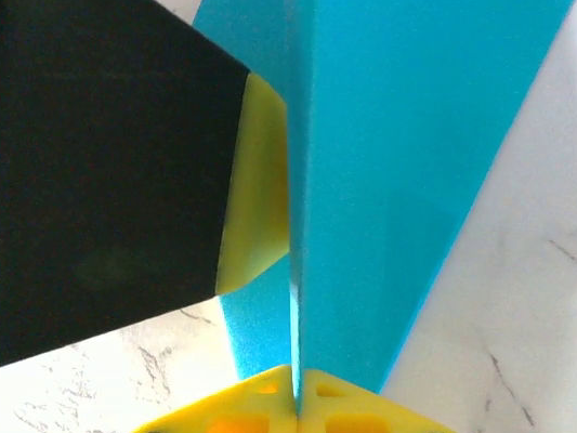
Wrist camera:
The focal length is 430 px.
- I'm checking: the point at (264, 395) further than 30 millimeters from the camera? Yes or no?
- yes
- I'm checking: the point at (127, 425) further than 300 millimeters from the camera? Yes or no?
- no
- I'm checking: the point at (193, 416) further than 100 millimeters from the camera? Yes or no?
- no
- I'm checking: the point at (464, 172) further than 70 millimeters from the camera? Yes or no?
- yes
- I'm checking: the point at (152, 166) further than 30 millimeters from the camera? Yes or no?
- yes
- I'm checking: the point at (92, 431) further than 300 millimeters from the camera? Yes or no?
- no
